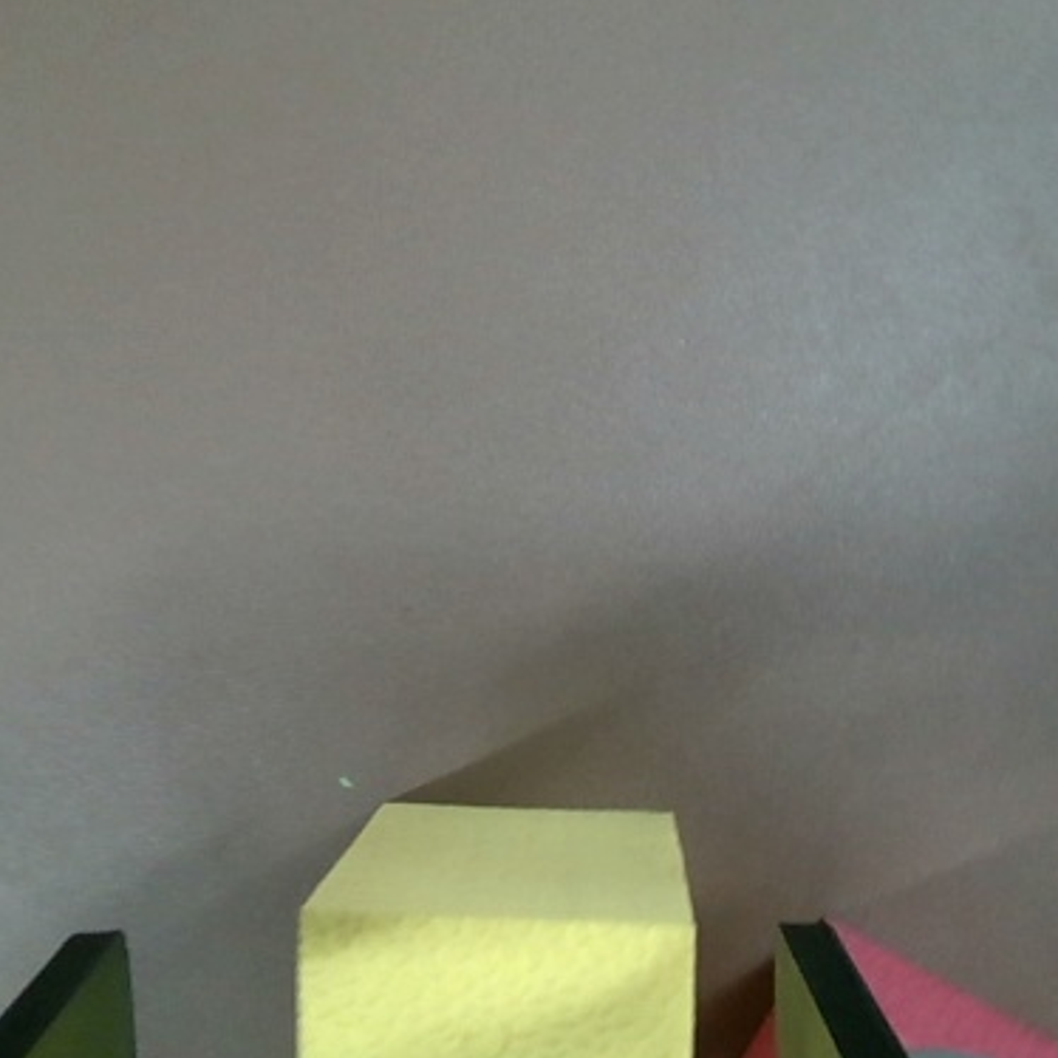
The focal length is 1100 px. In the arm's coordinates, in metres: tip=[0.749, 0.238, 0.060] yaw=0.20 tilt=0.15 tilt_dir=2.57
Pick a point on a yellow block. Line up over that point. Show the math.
Yellow block: pixel (499, 1008)
Spot straight below the gripper: (459, 938)
Offset right in the image: about 0.006 m
Offset up in the image: about -0.011 m
Image right, in the arm's axes = (cos(yaw), sin(yaw)) = (cos(0.20), sin(0.20)) = (0.980, 0.199)
Image up, in the arm's axes = (-sin(yaw), cos(yaw)) = (-0.199, 0.980)
Move = offset right * image right + offset up * image up = 0.006 * (0.980, 0.199) + (-0.011) * (-0.199, 0.980) = (0.008, -0.010) m
Goal = tip + move = (0.749, 0.238) + (0.008, -0.010) = (0.757, 0.228) m
Distance to move = sqrt(0.008^2 + (-0.010)^2) = 0.013 m
Lined up to begin with (within 0.02 m)? 0.013 < 0.02, so yes
